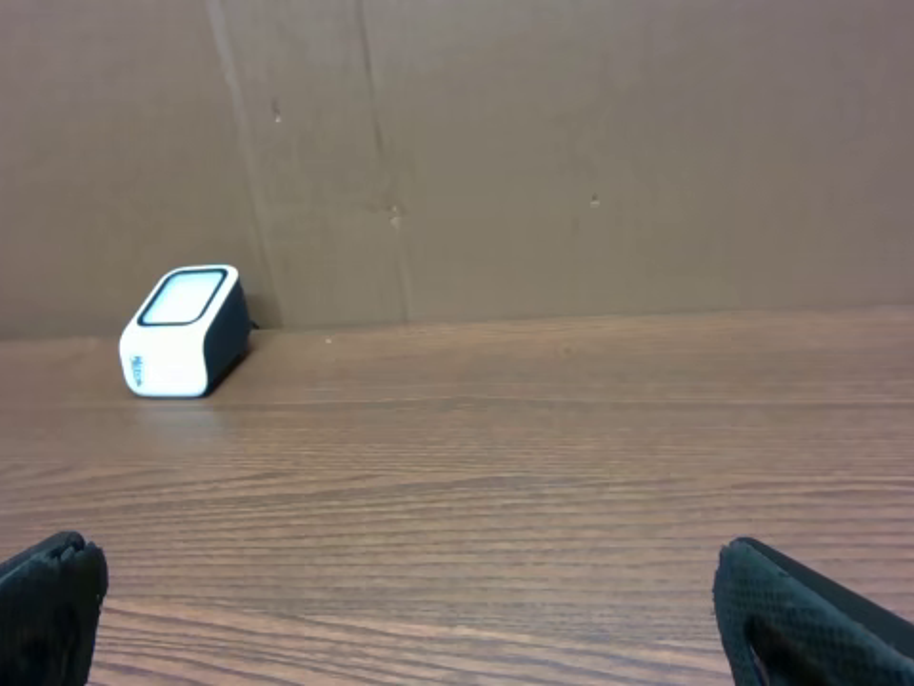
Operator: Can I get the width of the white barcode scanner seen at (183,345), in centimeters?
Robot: About 11.5 cm.
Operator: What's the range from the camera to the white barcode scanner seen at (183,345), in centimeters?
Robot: It's about 55.5 cm away.
